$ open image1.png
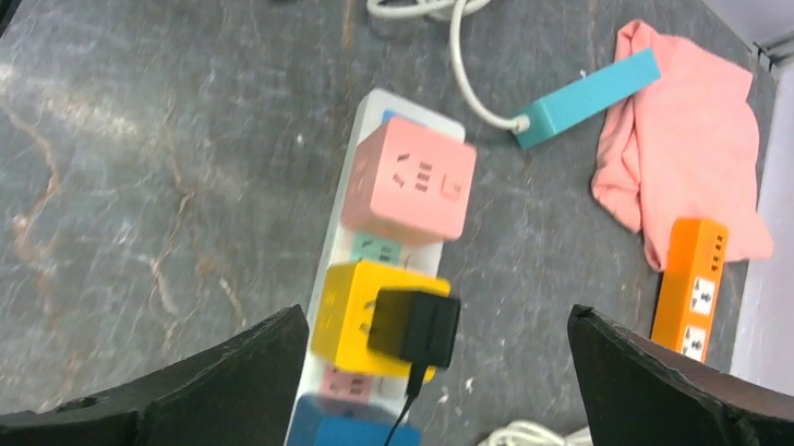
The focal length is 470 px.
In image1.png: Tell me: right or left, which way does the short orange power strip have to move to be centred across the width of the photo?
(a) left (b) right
a
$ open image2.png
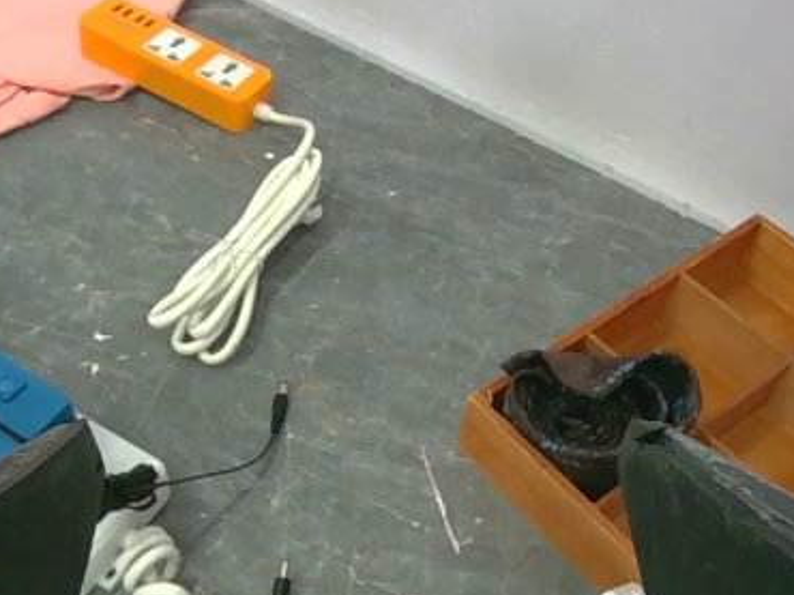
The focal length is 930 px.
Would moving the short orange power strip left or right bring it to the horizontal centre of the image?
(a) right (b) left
a
